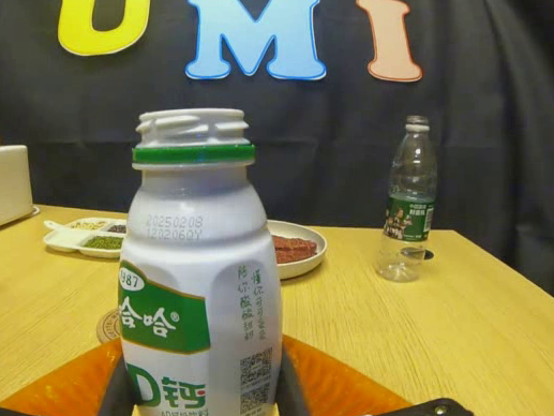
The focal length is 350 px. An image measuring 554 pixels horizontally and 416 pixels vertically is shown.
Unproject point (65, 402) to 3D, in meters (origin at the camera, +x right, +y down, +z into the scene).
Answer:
(-0.060, 0.070, 0.077)

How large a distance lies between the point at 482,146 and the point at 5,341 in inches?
41.35

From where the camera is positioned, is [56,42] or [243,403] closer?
[243,403]

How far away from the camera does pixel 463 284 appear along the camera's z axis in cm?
42.5

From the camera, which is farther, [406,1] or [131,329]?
[406,1]

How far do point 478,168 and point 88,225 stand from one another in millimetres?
934

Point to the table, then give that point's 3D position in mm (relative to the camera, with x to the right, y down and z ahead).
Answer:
(479, 337), at (208, 143, 285)

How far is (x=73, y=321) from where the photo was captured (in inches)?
10.61

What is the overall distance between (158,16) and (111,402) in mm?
963

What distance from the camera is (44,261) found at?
39.9cm

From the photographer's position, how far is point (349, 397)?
96 millimetres

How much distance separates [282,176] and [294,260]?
0.427 meters

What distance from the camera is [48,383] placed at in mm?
84

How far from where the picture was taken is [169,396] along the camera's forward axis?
0.320ft

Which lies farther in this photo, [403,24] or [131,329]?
[403,24]

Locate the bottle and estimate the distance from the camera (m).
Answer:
(200, 306), 0.092 m

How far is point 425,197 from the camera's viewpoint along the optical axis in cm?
41.7

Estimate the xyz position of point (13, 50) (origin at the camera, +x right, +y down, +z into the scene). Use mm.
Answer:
(-756, -549, 725)

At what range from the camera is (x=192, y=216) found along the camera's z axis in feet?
0.307
